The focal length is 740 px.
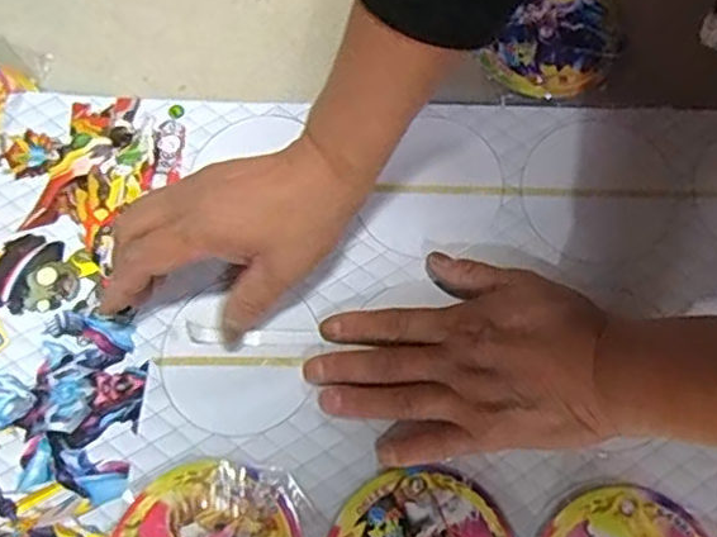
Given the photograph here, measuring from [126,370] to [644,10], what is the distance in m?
0.386

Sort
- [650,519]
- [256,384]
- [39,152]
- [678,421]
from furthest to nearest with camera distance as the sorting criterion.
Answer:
[39,152] > [256,384] > [650,519] > [678,421]

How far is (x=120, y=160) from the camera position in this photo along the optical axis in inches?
18.44

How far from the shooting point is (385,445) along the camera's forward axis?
0.398m

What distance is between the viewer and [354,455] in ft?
1.333

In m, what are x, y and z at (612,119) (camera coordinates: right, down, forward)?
(0.155, -0.091, 0.437)

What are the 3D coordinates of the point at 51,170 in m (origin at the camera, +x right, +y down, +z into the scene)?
(-0.186, -0.061, 0.468)

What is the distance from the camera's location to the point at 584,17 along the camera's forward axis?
46.7 cm

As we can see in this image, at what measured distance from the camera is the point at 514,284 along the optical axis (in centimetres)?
39.5

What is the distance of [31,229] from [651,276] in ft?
1.194

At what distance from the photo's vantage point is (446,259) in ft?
1.368

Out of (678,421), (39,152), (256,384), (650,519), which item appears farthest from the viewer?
(39,152)

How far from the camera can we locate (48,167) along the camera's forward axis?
1.537 ft

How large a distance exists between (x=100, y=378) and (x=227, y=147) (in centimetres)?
15.3

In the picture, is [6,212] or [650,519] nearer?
[650,519]

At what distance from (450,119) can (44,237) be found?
0.824 ft

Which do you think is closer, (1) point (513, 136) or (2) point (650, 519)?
(2) point (650, 519)

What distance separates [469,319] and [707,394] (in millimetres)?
127

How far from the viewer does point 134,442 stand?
0.416 m

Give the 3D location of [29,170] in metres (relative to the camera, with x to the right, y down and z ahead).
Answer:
(-0.199, -0.061, 0.469)

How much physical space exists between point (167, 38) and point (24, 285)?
0.182 metres

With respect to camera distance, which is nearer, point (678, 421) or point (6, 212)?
point (678, 421)

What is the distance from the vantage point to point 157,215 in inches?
15.73
